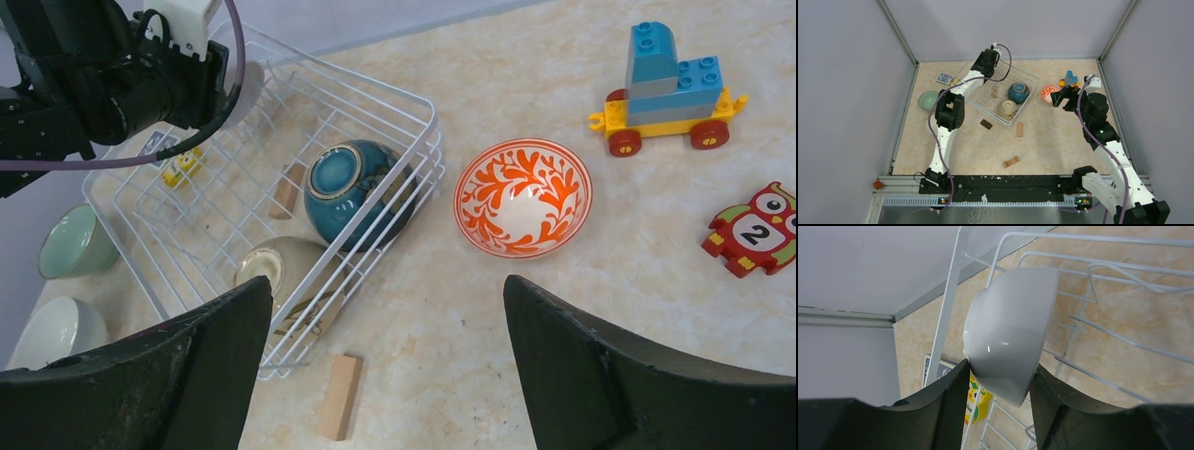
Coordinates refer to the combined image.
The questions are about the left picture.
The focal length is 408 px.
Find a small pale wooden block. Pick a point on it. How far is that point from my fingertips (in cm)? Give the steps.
Where the fingertips would meet: pixel (386, 284), depth ≈ 14.9 cm
Small pale wooden block: pixel (284, 191), depth ≈ 52.4 cm
Forward = object depth - fingertip depth = 52.4 - 14.9 = 37.5 cm
Right of the fingertips ≈ -14.2 cm
Down from the fingertips ≈ -6.7 cm
Straight-line distance = √(forward² + right² + down²) = √(37.5² + (-14.2)² + (-6.7)²) = 40.7 cm
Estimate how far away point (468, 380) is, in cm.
35.9
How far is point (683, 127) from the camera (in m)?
0.356
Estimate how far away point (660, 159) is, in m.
0.370
